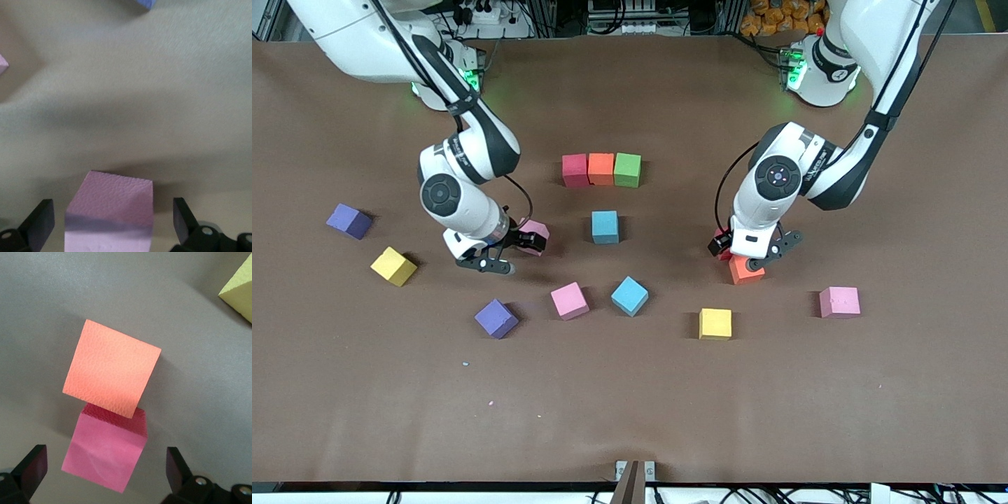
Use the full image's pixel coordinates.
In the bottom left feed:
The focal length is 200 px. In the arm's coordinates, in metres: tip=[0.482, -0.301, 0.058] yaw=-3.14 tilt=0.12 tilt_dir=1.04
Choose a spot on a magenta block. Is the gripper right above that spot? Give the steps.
Magenta block: at (105, 453)
Spot straight below the gripper: (108, 451)
Error right in the picture ≈ -0.003 m
Error up in the picture ≈ -0.002 m
Picture right, in the arm's axes = (cos(yaw), sin(yaw)) = (cos(-3.14), sin(-3.14)) = (-1.000, -0.002)
Picture up, in the arm's axes = (-sin(yaw), cos(yaw)) = (0.002, -1.000)
Move = error right × picture right + error up × picture up = -0.003 × (-1.000, -0.002) + (-0.002) × (0.002, -1.000) = (0.003, 0.002) m
New position = tip + move = (0.482, -0.301) + (0.003, 0.002) = (0.485, -0.299) m
Distance to move = √(0.003² + 0.002²) = 0.004 m
Lined up (within 0.02 m)? 0.004 < 0.02, so yes
